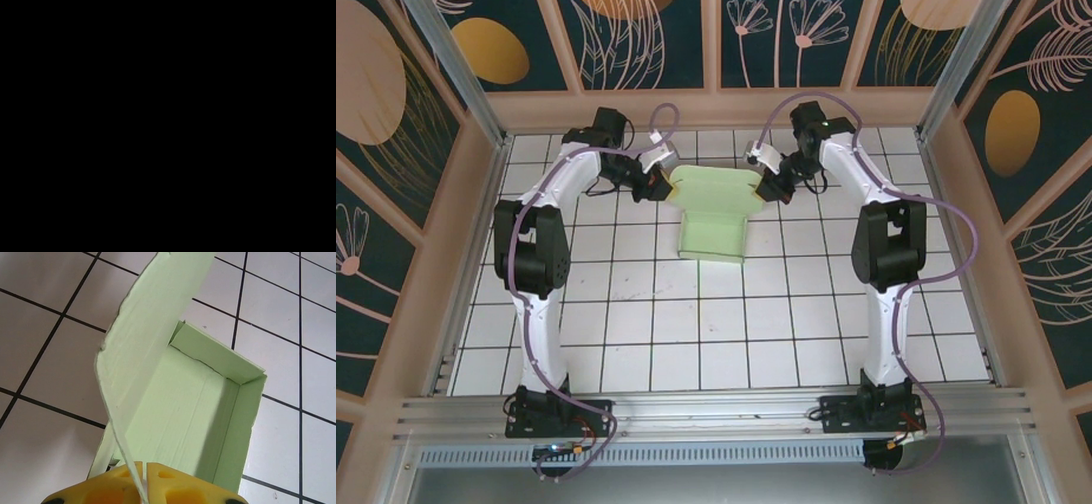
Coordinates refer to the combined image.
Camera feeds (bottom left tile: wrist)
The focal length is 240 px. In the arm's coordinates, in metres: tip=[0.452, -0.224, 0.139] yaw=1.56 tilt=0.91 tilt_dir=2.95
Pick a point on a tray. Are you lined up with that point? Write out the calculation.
Tray: pixel (191, 416)
Spot straight below the gripper: (110, 486)
Offset right in the image: about 0.081 m
Offset up in the image: about 0.069 m
Image right, in the arm's axes = (cos(yaw), sin(yaw)) = (cos(1.56), sin(1.56)) = (0.011, 1.000)
Image up, in the arm's axes = (-sin(yaw), cos(yaw)) = (-1.000, 0.011)
Move = offset right * image right + offset up * image up = 0.081 * (0.011, 1.000) + 0.069 * (-1.000, 0.011) = (-0.068, 0.082) m
New position = tip + move = (0.452, -0.224) + (-0.068, 0.082) = (0.384, -0.142) m
Distance to move = sqrt((-0.068)^2 + 0.082^2) = 0.107 m
Lined up (within 0.02 m)? 0.107 >= 0.02, so no
